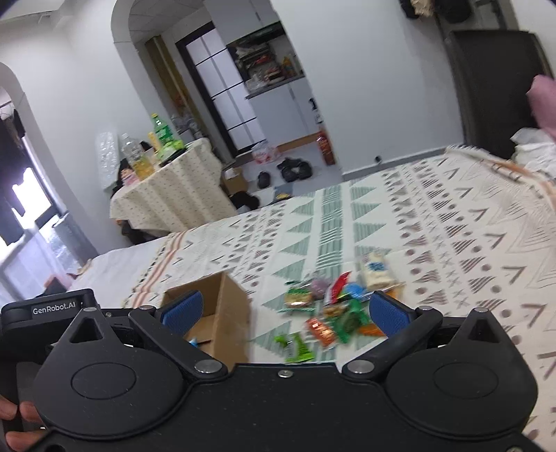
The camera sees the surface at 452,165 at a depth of 537 millimeters.
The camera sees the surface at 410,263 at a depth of 399 millimeters.
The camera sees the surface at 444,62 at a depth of 1081 millimeters.
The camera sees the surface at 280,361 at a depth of 349 millimeters.
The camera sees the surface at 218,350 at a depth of 303 millimeters.
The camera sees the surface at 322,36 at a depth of 1176 millimeters.
